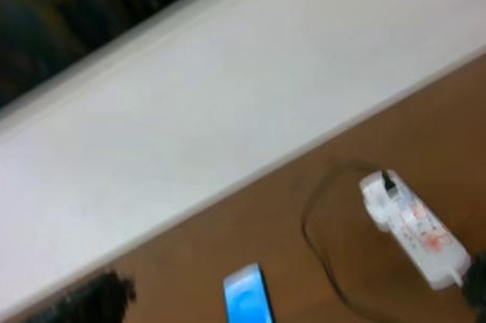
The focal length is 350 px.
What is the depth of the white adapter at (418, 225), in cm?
52.9
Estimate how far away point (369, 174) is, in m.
0.65
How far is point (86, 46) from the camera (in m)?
0.64
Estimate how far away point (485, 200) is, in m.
0.51
